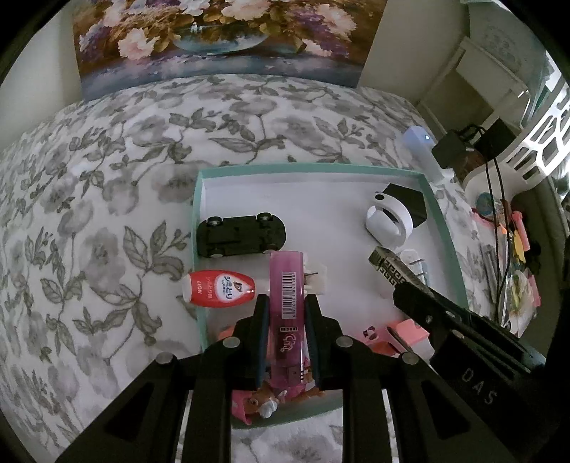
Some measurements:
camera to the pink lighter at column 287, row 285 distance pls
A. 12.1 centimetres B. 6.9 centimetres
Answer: A. 12.1 centimetres
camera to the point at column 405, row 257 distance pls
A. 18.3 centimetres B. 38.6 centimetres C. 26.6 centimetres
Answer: A. 18.3 centimetres
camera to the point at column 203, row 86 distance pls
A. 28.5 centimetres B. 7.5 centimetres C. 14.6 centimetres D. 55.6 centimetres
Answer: A. 28.5 centimetres
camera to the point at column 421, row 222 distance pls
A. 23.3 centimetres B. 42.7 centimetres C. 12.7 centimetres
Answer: A. 23.3 centimetres
